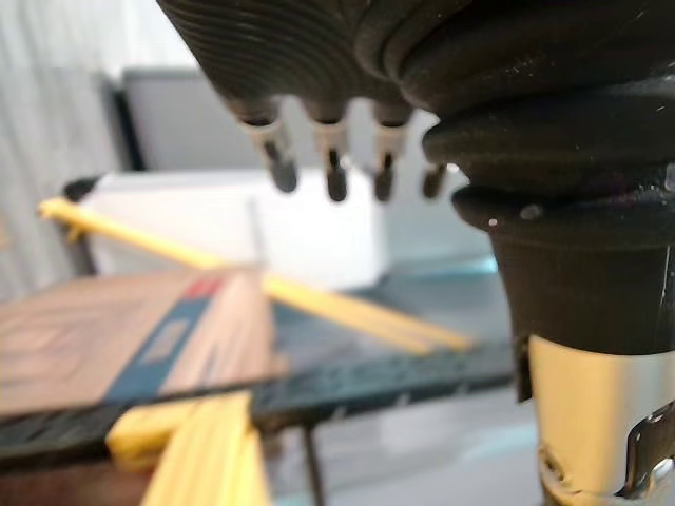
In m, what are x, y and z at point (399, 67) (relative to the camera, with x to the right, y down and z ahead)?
(0.015, -0.056, 0.092)

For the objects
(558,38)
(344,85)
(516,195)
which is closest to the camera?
(558,38)

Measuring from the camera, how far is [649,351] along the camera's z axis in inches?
3.55

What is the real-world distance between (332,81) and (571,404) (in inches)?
5.21

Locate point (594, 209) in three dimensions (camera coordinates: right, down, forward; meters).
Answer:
(0.058, -0.012, 0.075)

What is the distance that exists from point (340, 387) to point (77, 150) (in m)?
1.275

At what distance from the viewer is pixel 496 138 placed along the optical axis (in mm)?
70

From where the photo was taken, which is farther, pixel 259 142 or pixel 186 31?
pixel 259 142

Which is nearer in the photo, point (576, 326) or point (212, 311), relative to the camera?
point (576, 326)

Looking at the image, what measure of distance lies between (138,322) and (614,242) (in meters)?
0.620

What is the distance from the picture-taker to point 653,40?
54 mm

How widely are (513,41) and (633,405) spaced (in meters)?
0.109

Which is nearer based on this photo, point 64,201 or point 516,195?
point 516,195

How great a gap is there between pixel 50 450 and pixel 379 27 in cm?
30.3

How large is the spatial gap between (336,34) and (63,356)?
0.556 metres

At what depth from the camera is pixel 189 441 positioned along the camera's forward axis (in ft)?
0.697

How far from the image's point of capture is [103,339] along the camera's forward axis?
1.575 ft

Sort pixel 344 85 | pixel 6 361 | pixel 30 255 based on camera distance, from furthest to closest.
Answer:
pixel 30 255, pixel 6 361, pixel 344 85

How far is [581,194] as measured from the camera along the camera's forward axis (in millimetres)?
76

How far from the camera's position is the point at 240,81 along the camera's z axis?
10.4 cm

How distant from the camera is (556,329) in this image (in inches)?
3.92

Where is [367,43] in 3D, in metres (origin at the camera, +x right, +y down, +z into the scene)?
(0.006, -0.062, 0.090)

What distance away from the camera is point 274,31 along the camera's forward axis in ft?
0.284
